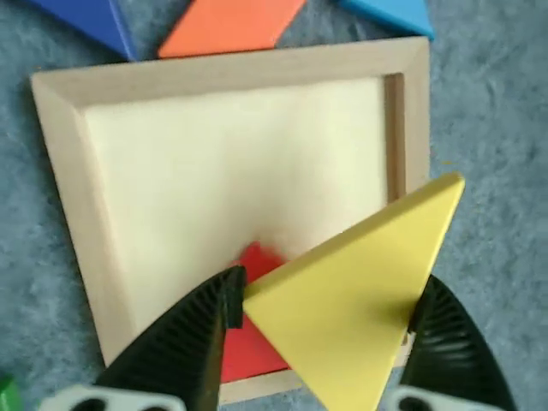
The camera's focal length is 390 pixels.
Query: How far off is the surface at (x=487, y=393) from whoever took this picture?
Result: 0.074 metres from the camera.
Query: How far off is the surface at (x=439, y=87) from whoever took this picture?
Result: 0.141 metres from the camera.
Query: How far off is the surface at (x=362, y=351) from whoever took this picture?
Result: 0.116 metres from the camera.
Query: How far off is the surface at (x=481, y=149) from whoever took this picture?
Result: 0.150 metres from the camera.
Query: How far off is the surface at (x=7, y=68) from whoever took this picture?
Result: 0.114 metres from the camera.
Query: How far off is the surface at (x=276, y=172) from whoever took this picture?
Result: 0.134 metres from the camera.
